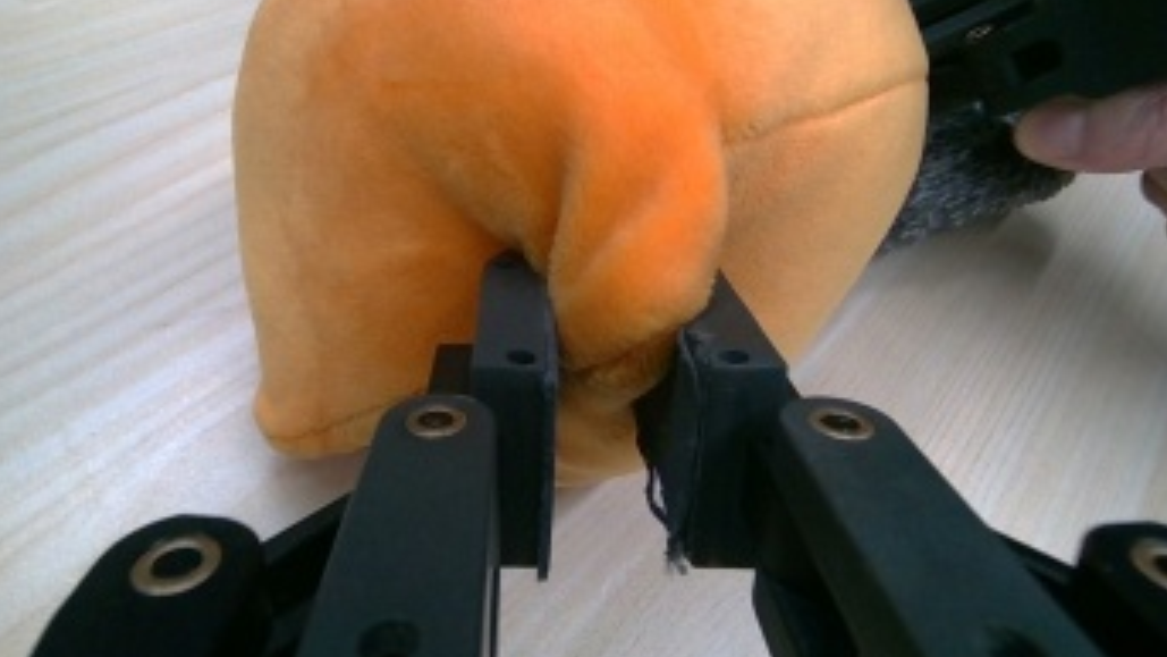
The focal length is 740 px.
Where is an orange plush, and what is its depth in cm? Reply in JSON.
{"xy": [576, 83], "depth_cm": 9.2}
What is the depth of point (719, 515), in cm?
8.0
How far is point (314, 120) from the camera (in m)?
0.10
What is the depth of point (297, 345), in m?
0.12
